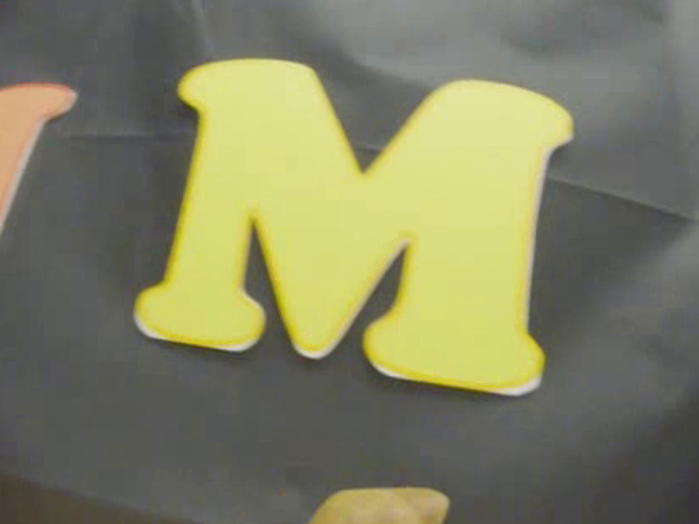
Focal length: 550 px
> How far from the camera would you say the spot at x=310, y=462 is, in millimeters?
It's about 424 mm away.
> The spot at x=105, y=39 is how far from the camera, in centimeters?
55.7 cm.
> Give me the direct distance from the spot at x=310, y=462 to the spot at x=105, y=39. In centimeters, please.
56.7 cm or so.
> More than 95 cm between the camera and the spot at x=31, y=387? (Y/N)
N
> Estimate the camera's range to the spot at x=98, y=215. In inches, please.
19.4 in, roughly.
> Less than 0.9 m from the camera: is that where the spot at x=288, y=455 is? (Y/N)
Y
